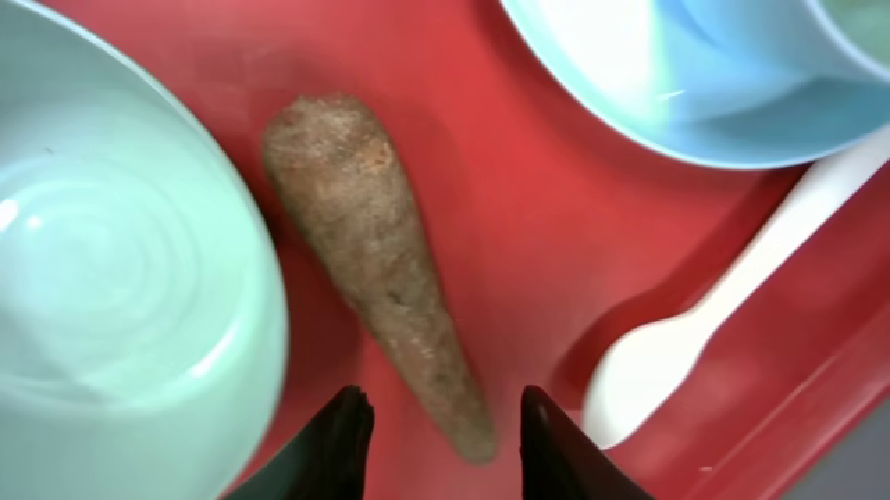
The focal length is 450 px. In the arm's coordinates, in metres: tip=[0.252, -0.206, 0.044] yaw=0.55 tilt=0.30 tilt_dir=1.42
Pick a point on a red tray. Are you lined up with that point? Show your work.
Red tray: pixel (558, 250)
Spot straight below the gripper: (417, 344)
Error right in the picture ~ 0.051 m
Error up in the picture ~ 0.020 m
Picture right, in the arm's axes = (cos(yaw), sin(yaw)) = (cos(0.55), sin(0.55)) = (0.853, 0.523)
Picture up, in the arm's axes = (-sin(yaw), cos(yaw)) = (-0.523, 0.853)
Move = error right * picture right + error up * picture up = 0.051 * (0.853, 0.523) + 0.020 * (-0.523, 0.853) = (0.033, 0.044) m
New position = tip + move = (0.252, -0.206) + (0.033, 0.044) = (0.285, -0.162) m
Length of the move = sqrt(0.033**2 + 0.044**2) = 0.055 m
Lined up (within 0.02 m)? 0.055 >= 0.02, so no
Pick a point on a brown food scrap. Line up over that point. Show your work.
Brown food scrap: pixel (370, 264)
Spot straight below the gripper: (417, 344)
Error right in the picture ~ -0.013 m
Error up in the picture ~ 0.025 m
Picture right, in the arm's axes = (cos(yaw), sin(yaw)) = (cos(0.55), sin(0.55)) = (0.853, 0.523)
Picture up, in the arm's axes = (-sin(yaw), cos(yaw)) = (-0.523, 0.853)
Move = error right * picture right + error up * picture up = -0.013 * (0.853, 0.523) + 0.025 * (-0.523, 0.853) = (-0.024, 0.015) m
New position = tip + move = (0.252, -0.206) + (-0.024, 0.015) = (0.228, -0.191) m
Length of the move = sqrt((-0.024)**2 + 0.015**2) = 0.028 m
Lined up before the move (within 0.02 m)? 0.028 >= 0.02, so no
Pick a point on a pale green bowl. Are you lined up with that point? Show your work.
Pale green bowl: pixel (113, 278)
Spot straight below the gripper: (417, 344)
Error right in the picture ~ -0.085 m
Error up in the picture ~ 0.016 m
Picture right, in the arm's axes = (cos(yaw), sin(yaw)) = (cos(0.55), sin(0.55)) = (0.853, 0.523)
Picture up, in the arm's axes = (-sin(yaw), cos(yaw)) = (-0.523, 0.853)
Move = error right * picture right + error up * picture up = -0.085 * (0.853, 0.523) + 0.016 * (-0.523, 0.853) = (-0.081, -0.031) m
New position = tip + move = (0.252, -0.206) + (-0.081, -0.031) = (0.171, -0.237) m
Length of the move = sqrt((-0.081)**2 + (-0.031)**2) = 0.087 m
Lined up (within 0.02 m)? 0.087 >= 0.02, so no
